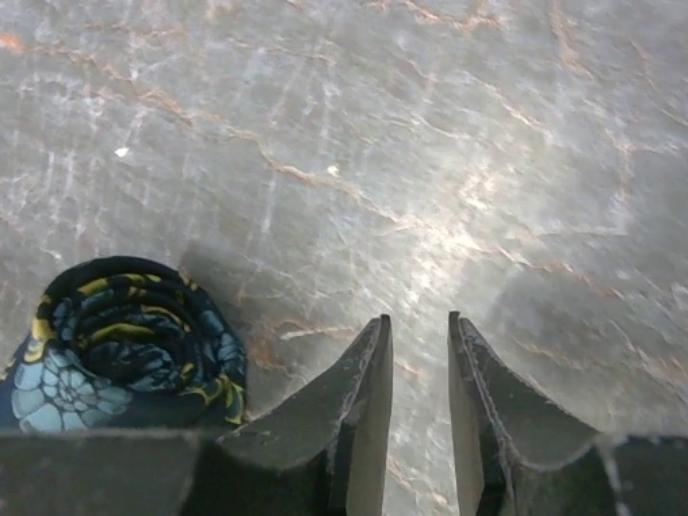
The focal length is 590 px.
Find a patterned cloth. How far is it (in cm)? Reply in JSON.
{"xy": [130, 352], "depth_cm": 20.3}
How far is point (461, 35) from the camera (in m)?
0.183
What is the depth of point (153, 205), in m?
0.242
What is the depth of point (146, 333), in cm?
21.0
